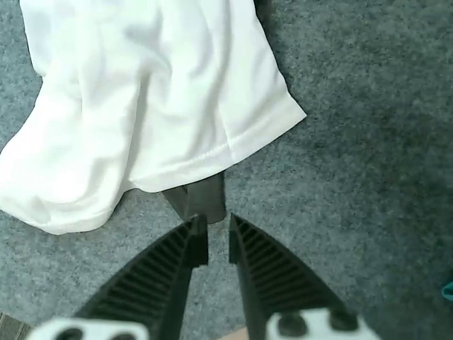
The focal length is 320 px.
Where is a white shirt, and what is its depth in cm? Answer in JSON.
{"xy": [141, 99], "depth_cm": 21.0}
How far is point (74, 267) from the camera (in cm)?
26.9
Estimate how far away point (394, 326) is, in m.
0.253
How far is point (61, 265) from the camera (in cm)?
27.0
